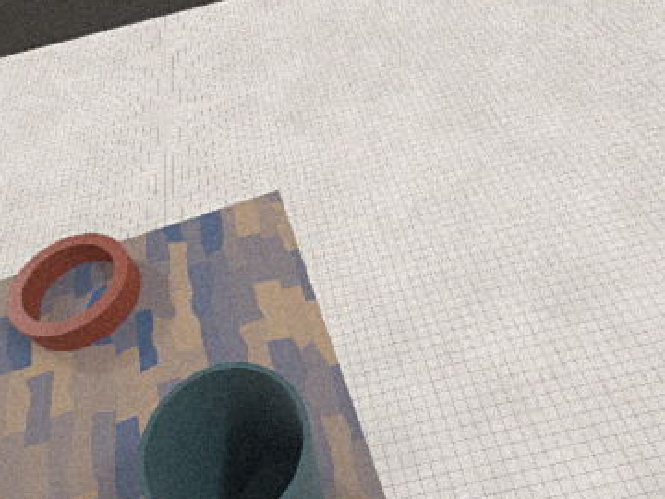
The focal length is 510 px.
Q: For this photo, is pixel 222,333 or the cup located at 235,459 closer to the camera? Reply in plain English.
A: In this photo, of pixel 222,333 and the cup located at 235,459, the one closer to the camera is the cup located at 235,459.
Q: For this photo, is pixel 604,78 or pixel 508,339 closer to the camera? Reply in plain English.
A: In this photo, of pixel 604,78 and pixel 508,339, the one closer to the camera is pixel 508,339.
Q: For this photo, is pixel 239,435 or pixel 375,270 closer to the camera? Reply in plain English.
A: In this photo, of pixel 239,435 and pixel 375,270, the one closer to the camera is pixel 239,435.
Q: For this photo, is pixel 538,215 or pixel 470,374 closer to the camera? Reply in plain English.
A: In this photo, of pixel 538,215 and pixel 470,374, the one closer to the camera is pixel 470,374.
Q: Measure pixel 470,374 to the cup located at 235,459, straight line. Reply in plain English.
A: The direct distance between pixel 470,374 and the cup located at 235,459 works out to 157 millimetres.
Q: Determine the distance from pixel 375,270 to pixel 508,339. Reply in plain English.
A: Pixel 508,339 lies at a distance from pixel 375,270 of about 108 millimetres.
